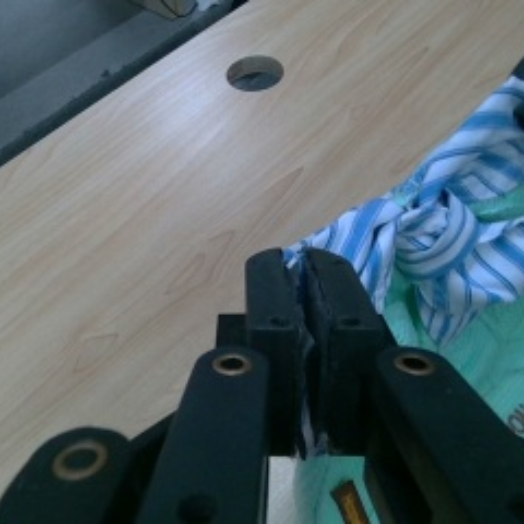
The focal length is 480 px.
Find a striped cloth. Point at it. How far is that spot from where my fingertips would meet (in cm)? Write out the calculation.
Where the fingertips would meet: at (285, 293), depth ≈ 11.4 cm
Striped cloth: at (470, 260), depth ≈ 13.5 cm
Ahead = object depth − fingertip depth = 13.5 − 11.4 = 2.1 cm
Right of the fingertips ≈ 5.5 cm
Down from the fingertips ≈ -0.8 cm
Distance = √(ahead² + right² + down²) = √(2.1² + 5.5² + (-0.8)²) = 5.9 cm
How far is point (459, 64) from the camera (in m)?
0.385
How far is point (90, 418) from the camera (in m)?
0.256
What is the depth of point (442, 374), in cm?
6.7
